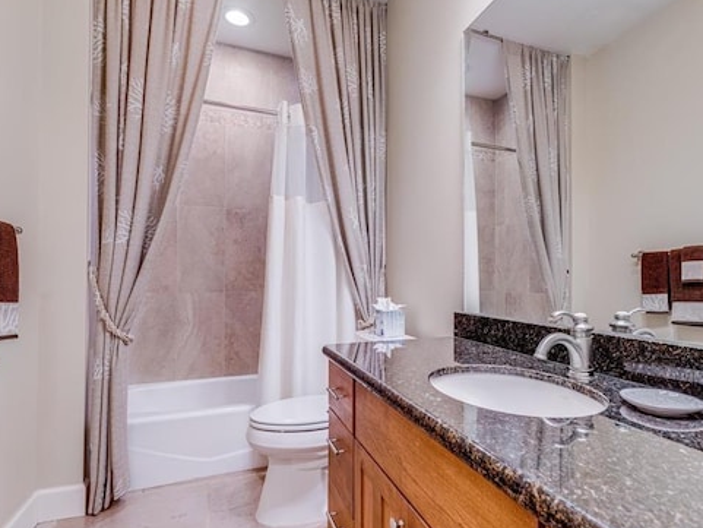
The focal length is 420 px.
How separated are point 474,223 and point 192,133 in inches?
56.0

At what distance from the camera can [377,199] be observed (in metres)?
2.36

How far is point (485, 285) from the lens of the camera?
1562mm

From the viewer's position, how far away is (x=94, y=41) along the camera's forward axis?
199 cm

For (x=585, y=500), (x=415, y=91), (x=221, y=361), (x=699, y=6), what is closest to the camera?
(x=585, y=500)

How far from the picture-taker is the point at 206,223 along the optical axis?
9.42 ft

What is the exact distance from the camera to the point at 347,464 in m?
1.25

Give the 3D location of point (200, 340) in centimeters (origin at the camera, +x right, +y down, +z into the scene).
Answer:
(-98, 50, 283)

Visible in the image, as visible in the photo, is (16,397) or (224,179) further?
(224,179)

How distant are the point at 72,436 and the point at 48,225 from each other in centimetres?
94

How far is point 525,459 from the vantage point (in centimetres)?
52

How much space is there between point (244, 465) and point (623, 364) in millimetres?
2000

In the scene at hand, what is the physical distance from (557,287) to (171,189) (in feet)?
5.77

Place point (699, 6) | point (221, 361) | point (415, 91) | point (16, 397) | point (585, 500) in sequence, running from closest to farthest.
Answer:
point (585, 500) < point (699, 6) < point (16, 397) < point (415, 91) < point (221, 361)

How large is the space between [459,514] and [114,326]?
1799 millimetres

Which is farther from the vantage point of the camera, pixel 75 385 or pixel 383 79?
pixel 383 79

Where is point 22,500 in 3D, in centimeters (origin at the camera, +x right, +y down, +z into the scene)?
(-132, 96, 178)

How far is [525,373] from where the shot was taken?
1.03 metres

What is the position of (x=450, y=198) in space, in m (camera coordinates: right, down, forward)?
(0.44, -0.29, 1.80)

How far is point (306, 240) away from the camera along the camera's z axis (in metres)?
2.31

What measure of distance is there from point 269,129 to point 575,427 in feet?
9.31

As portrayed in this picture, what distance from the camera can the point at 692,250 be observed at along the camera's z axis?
82 centimetres

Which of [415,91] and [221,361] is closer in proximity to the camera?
[415,91]
